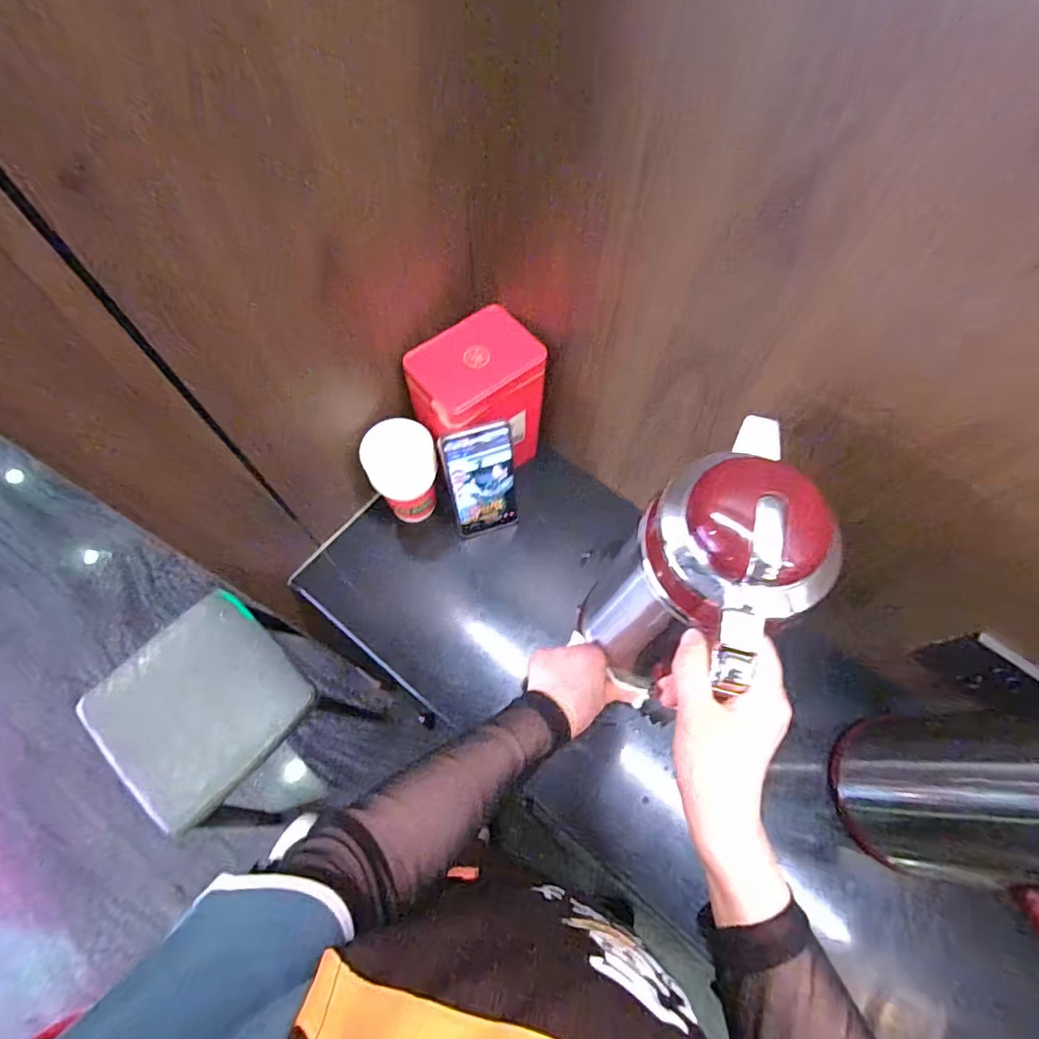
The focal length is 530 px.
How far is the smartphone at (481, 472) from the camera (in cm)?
61.4
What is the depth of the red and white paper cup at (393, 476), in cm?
63.1
